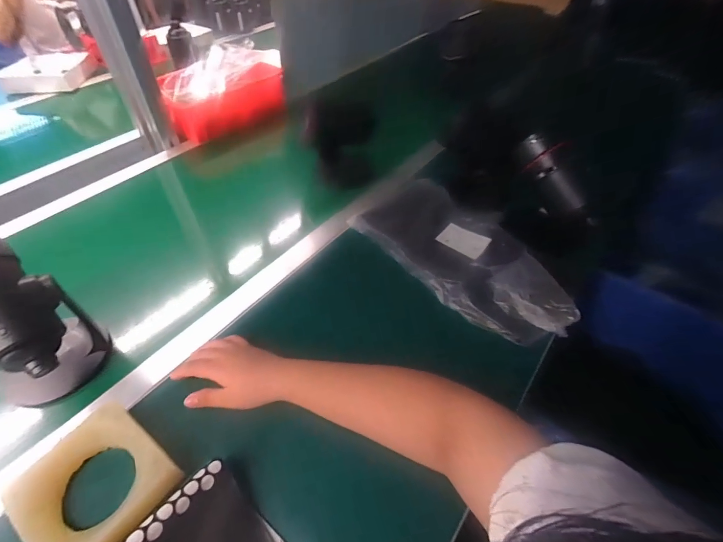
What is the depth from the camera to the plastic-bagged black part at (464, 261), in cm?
52.2
